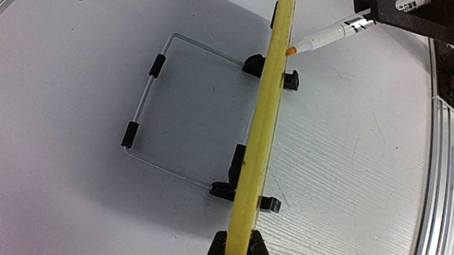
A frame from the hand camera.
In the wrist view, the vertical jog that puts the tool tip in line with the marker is seven centimetres up.
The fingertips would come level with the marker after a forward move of eight centimetres.
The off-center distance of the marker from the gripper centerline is six centimetres right.
